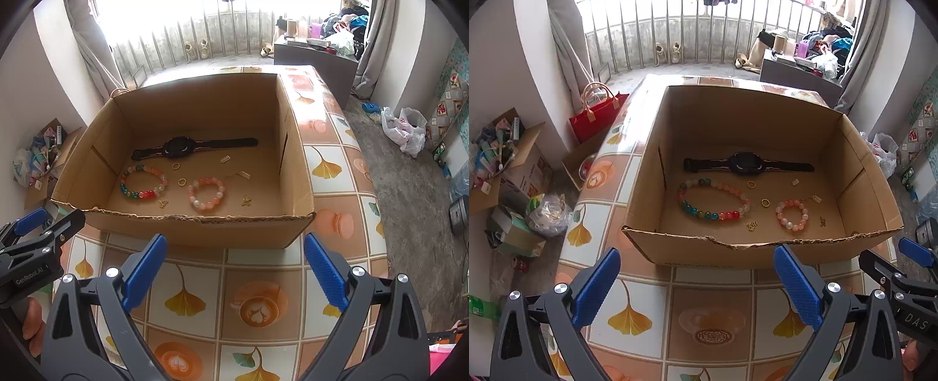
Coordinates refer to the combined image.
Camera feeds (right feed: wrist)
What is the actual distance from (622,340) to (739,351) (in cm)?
13.4

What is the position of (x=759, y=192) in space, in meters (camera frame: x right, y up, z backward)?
(0.083, -0.003, -0.277)

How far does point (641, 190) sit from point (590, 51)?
222.6cm

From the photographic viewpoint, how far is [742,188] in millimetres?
278

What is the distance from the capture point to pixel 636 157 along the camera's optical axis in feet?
1.013

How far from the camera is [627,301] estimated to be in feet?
0.598

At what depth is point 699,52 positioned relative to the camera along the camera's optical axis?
170.3 cm

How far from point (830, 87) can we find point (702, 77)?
0.939 meters

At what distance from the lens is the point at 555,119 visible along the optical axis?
0.657 metres

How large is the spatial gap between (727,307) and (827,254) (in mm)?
126

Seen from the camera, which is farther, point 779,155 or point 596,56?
point 596,56

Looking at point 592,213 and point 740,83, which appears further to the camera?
point 740,83

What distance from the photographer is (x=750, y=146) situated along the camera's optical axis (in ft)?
1.073

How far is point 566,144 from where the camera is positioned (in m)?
0.782

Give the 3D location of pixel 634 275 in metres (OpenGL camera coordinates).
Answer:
(-0.082, -0.102, -0.202)

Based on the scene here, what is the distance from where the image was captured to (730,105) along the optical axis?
265mm

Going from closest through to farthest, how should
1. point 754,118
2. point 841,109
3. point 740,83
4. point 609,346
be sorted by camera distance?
point 609,346 → point 754,118 → point 740,83 → point 841,109
